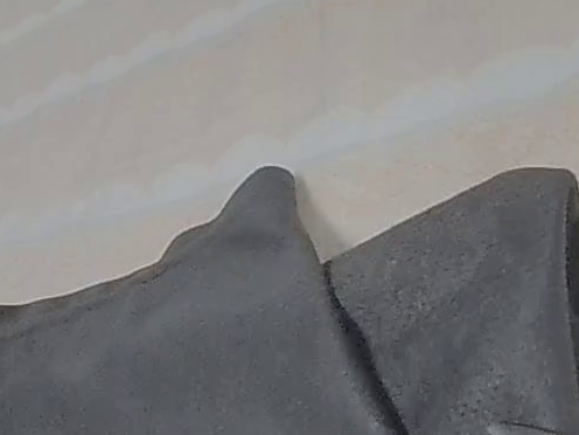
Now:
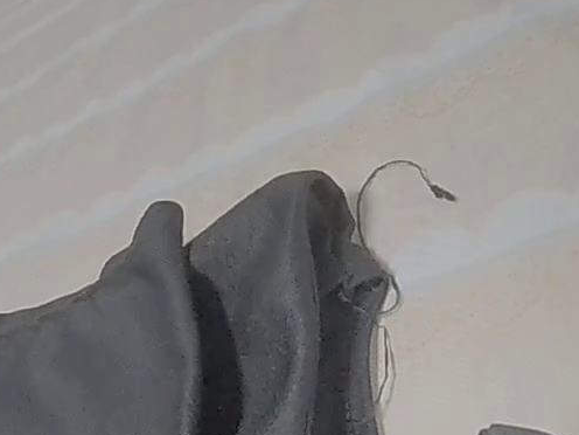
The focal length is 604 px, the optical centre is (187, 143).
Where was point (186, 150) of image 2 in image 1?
[303, 113]
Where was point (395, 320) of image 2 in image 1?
out of view
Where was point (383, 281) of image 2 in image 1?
out of view
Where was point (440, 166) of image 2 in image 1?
out of view
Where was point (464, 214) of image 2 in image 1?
out of view
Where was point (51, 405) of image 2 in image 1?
out of view
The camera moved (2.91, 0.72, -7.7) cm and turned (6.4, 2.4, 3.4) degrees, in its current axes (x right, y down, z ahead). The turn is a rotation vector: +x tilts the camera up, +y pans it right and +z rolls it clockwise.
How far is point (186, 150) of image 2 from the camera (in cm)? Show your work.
Match in image 1: (303, 113)
Lens distortion: small
With the camera's turn undone = (303, 113) rotated by (-6.4, -2.4, -3.4) degrees = (277, 174)
Disparity in x = 277 - 186 = 91 px
Pixels from centre = 277 - 187 = 90 px
Depth = (focal length * move right - pixels from centre * move ahead) / disparity = (604 * 2.91 - 90 * (-7.7)) / 91 = (1757.64 - (-693)) / 91 = 2450.64 / 91 = 26.9 cm
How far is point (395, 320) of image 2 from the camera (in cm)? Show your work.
Match in image 1: out of view, so can't triangulate
Depth by eye: about 16.2 cm
